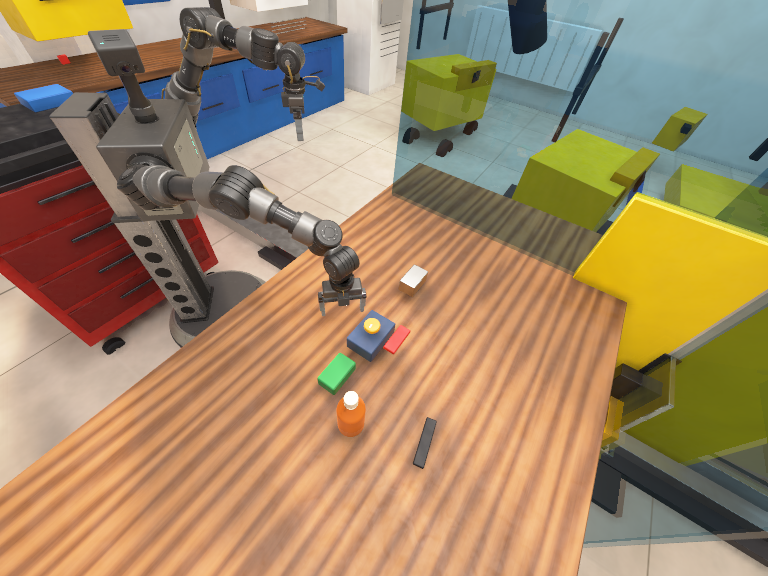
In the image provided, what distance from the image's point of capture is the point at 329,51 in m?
3.738

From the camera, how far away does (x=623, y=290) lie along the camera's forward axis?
1.158 meters

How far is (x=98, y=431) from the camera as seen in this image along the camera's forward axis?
2.510 feet

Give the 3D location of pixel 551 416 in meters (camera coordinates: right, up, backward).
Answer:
(0.460, -0.353, -0.876)

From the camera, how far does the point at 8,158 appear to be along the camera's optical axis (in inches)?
43.28

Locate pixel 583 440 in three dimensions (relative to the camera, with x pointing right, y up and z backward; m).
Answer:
(0.526, -0.402, -0.841)

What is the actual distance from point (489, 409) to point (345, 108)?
435.6 cm

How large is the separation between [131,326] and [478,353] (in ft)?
6.566

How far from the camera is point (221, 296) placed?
1768mm

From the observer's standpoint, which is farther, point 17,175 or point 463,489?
point 17,175

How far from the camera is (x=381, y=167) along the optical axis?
10.817 feet

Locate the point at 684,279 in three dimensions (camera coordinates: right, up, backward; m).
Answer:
(0.966, 0.027, -1.026)

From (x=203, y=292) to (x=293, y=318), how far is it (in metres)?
0.922

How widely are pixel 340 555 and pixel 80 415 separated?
165.8cm

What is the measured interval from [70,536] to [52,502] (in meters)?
0.090

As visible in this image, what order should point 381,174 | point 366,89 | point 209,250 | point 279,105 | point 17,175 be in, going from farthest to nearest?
point 366,89, point 279,105, point 381,174, point 209,250, point 17,175

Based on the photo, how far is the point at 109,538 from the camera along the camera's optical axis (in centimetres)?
64.2

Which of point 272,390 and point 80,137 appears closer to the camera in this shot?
point 272,390

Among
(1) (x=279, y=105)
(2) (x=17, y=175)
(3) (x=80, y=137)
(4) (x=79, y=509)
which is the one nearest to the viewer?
(4) (x=79, y=509)

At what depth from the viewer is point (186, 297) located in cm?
152.1

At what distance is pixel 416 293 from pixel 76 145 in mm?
1153

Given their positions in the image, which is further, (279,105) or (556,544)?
(279,105)

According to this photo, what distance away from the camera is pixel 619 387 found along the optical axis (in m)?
1.354
